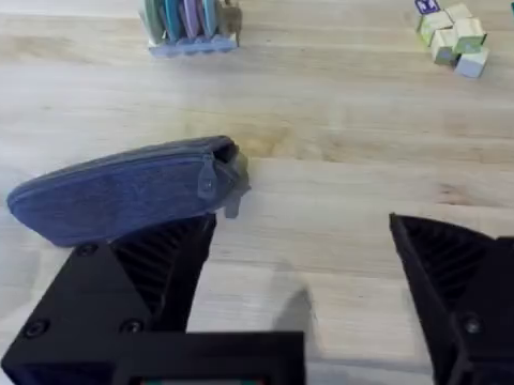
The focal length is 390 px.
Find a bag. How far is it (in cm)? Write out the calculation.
Position in the image: (123, 193)
Endpoints: (19, 222), (239, 163)
Size in the image = sqrt((239 - 19)**2 + (222 - 163)**2) = 228 px
True size ~ 23.5 cm
Distance from the camera = focal length * true size / size in the image = 390 * 23.5 / 228 = 40.2 cm
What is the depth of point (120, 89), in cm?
54.4
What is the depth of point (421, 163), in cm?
47.4
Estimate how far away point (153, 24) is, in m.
0.510
